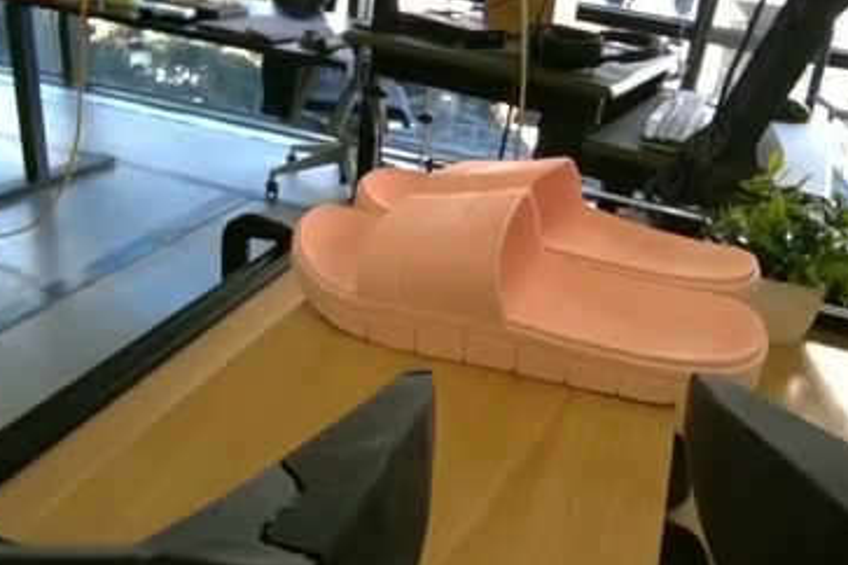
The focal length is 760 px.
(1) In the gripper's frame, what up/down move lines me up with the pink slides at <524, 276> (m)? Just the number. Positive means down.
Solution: 0.077
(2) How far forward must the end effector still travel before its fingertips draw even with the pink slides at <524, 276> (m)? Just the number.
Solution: 0.260
